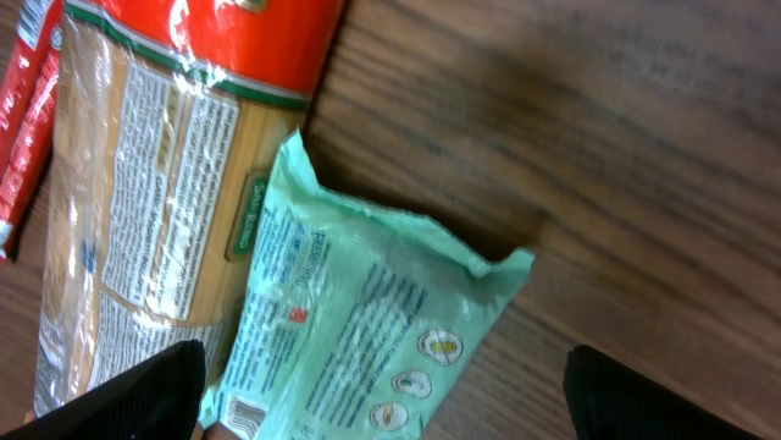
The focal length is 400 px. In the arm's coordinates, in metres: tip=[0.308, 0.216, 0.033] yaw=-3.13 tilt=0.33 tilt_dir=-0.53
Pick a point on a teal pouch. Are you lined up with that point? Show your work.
Teal pouch: pixel (375, 303)
Where the gripper would land: (403, 329)
Offset right in the picture ≈ -0.008 m
Offset up in the picture ≈ 0.007 m
Picture right, in the arm's axes = (cos(yaw), sin(yaw)) = (cos(-3.13), sin(-3.13)) = (-1.000, -0.012)
Picture up, in the arm's axes = (-sin(yaw), cos(yaw)) = (0.012, -1.000)
Move = offset right × picture right + offset up × picture up = -0.008 × (-1.000, -0.012) + 0.007 × (0.012, -1.000) = (0.008, -0.007) m
Goal = tip + move = (0.308, 0.216) + (0.008, -0.007) = (0.316, 0.209) m
Distance to move = √(0.008² + (-0.007)²) = 0.011 m
Lined up (within 0.02 m)? 0.011 < 0.02, so yes
